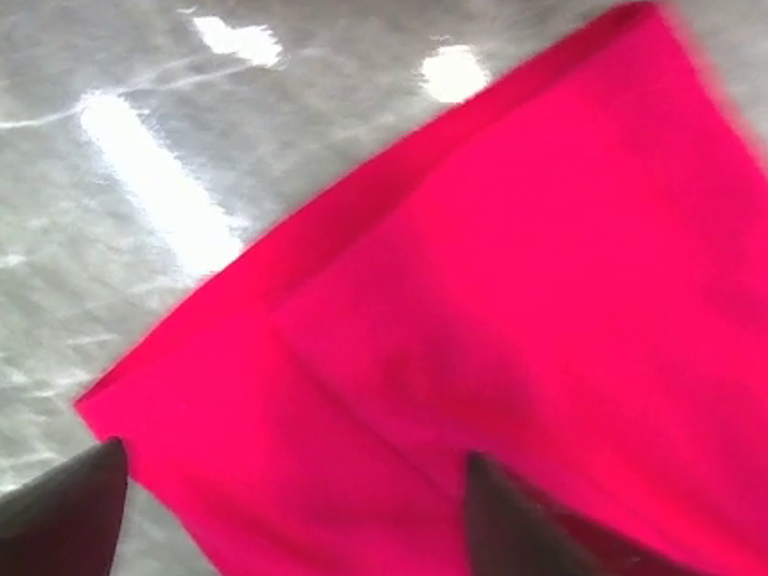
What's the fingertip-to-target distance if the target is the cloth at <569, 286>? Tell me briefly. Roughly 10.3 cm.
